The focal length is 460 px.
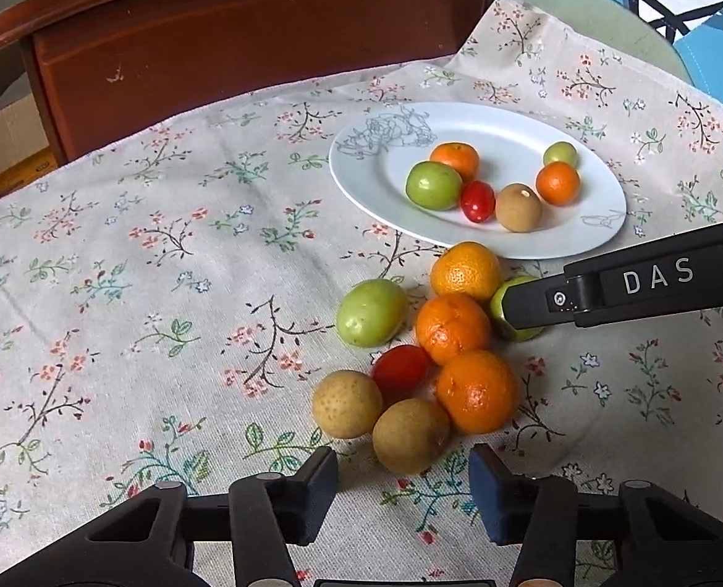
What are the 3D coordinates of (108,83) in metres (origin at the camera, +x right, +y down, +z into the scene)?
(-0.211, -0.178, 0.312)

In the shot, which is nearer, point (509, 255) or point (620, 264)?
point (620, 264)

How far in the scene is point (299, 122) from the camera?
1.166ft

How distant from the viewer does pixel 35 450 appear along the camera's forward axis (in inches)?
6.55

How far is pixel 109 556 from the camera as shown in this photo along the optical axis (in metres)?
0.061

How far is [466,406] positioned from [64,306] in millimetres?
225

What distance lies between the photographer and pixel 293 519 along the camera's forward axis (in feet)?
0.329

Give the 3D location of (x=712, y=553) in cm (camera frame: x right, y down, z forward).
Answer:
(5.8, 4.2, 5.1)

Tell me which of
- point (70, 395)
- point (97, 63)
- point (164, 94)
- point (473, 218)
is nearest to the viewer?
point (70, 395)

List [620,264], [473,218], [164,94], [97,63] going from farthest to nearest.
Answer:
1. [164,94]
2. [97,63]
3. [473,218]
4. [620,264]

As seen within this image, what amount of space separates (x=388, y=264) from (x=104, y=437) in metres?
0.166

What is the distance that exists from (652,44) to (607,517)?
381 mm

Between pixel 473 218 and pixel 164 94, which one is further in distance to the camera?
pixel 164 94

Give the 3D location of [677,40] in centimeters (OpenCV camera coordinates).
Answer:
(23.7, -21.0, 25.9)

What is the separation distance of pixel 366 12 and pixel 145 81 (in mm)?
205

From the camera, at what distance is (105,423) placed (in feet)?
0.587

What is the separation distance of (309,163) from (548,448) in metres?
0.245

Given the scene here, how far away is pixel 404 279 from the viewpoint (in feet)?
0.783

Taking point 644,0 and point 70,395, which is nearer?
point 70,395

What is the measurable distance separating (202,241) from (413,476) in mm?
177

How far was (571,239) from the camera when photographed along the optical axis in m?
0.246

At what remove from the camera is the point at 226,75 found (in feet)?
1.191

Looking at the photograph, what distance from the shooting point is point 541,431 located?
0.173 m
